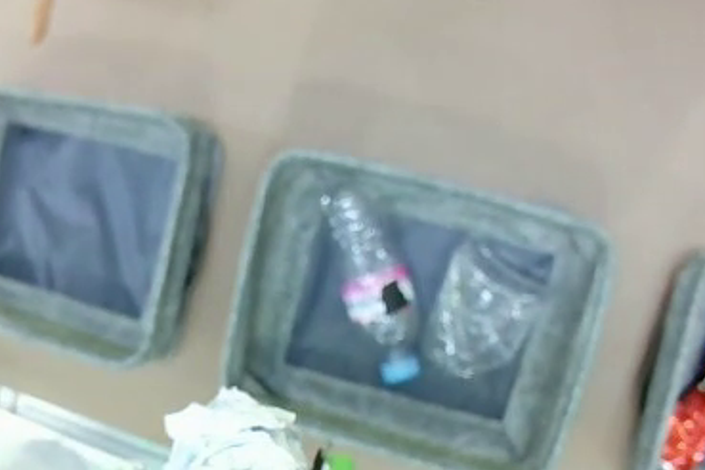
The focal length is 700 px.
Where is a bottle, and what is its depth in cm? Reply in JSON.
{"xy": [377, 291], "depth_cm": 56.4}
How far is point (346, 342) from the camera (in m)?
0.627
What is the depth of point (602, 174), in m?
0.557
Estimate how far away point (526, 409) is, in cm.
58.6
